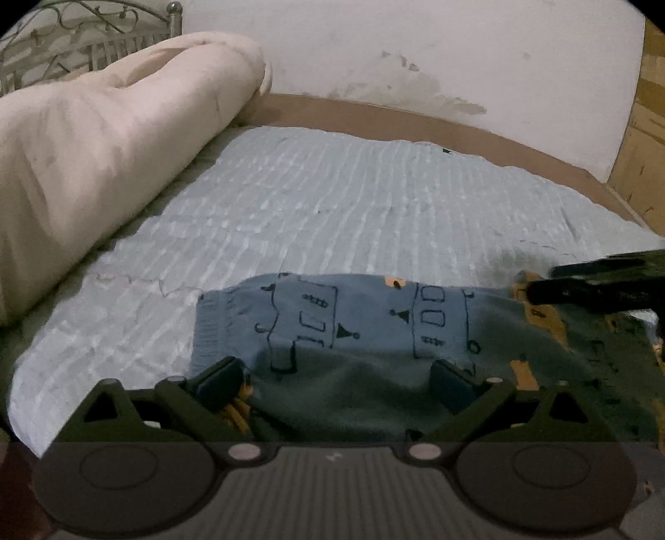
- point (x=278, y=241) to the pale blue ribbed sheet seen at (x=332, y=199) dist: 10.4 cm.
- range to the pants seen at (x=366, y=332): 18.1 cm.
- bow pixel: Not in frame.
- straight-line distance point (x=112, y=342) to point (x=192, y=449): 16.0 cm.
- further back: the rolled cream blanket seen at (x=104, y=141) or point (x=314, y=34): Point (x=314, y=34).
